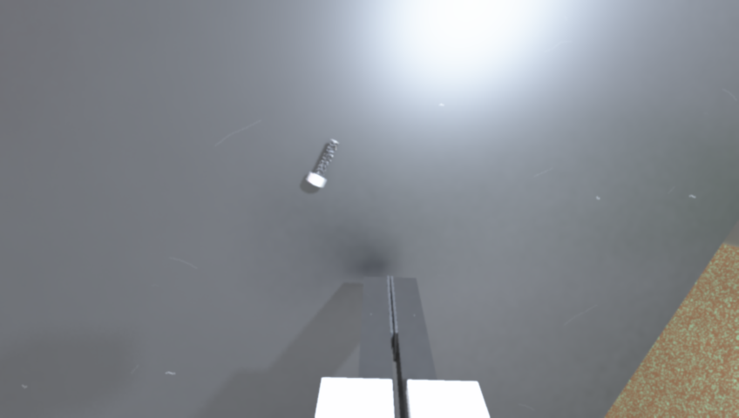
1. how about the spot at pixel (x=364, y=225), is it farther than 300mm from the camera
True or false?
false
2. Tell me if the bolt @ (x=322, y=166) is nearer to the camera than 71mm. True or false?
false
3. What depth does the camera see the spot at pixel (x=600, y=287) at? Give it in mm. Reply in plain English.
The depth is 207mm.
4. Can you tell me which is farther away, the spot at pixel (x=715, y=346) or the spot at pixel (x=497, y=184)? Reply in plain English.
That's the spot at pixel (x=715, y=346).
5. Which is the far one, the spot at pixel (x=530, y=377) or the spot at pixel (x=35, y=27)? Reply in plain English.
The spot at pixel (x=530, y=377) sits farther back.
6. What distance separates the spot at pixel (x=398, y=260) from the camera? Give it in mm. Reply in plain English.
Roughly 182mm.
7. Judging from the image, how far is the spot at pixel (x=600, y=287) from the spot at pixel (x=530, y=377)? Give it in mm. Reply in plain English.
About 73mm apart.
